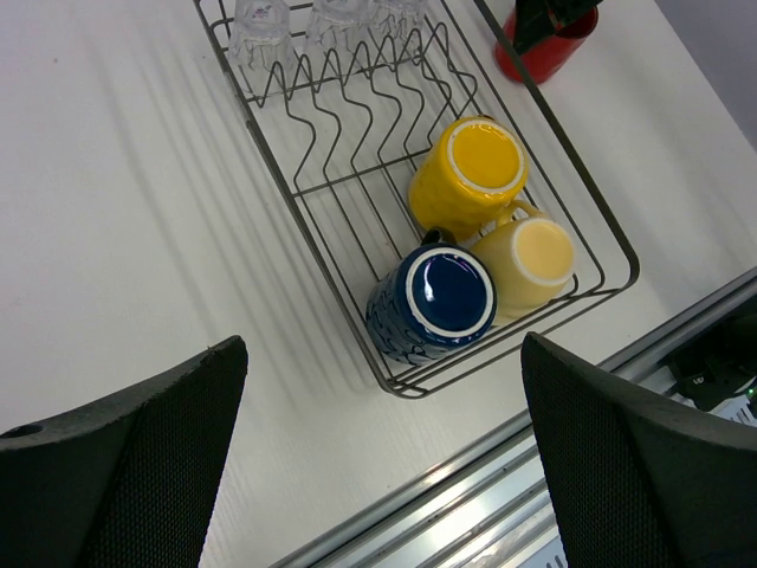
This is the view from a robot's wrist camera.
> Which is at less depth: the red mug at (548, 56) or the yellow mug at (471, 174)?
The yellow mug
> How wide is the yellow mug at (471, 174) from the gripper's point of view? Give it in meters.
Around 0.075 m
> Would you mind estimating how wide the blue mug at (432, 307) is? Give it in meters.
Around 0.077 m
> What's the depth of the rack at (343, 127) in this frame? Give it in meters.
Around 0.486 m
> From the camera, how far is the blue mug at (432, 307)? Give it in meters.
Around 0.338 m
